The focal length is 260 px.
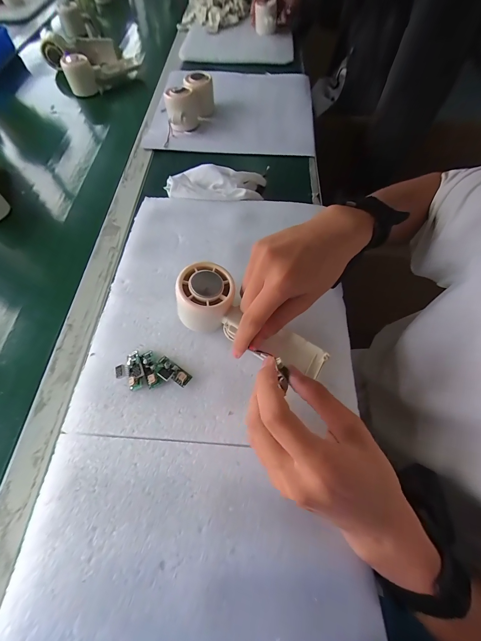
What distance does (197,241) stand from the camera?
14.04 inches

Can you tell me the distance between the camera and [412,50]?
1.749 feet

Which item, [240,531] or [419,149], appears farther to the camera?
[419,149]

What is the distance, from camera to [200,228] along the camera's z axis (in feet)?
1.203

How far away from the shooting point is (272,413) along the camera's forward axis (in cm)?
16.2

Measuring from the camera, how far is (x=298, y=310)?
24.1 centimetres

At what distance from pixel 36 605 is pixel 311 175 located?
0.597 metres

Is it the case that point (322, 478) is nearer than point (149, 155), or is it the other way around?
point (322, 478)

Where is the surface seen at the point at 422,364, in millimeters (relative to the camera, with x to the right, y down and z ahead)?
(189, 46, 274)

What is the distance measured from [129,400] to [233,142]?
1.655ft

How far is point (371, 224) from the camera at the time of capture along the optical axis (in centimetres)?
25.3

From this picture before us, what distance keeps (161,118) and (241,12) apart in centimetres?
57.8

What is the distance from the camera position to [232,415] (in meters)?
0.250

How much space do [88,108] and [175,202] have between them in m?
0.471

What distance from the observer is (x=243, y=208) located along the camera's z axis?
1.285 ft

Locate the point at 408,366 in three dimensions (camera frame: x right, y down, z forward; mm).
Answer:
(188, 51, 296)

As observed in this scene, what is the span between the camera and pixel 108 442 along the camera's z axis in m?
0.237

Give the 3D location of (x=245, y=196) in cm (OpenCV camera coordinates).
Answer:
(0.8, -18.6, 39.8)

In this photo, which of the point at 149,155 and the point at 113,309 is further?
the point at 149,155

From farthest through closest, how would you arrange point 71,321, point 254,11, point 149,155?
1. point 254,11
2. point 149,155
3. point 71,321

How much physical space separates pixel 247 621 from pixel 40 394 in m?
0.279

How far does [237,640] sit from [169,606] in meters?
0.053

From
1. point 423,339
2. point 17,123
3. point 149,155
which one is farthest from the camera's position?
point 17,123
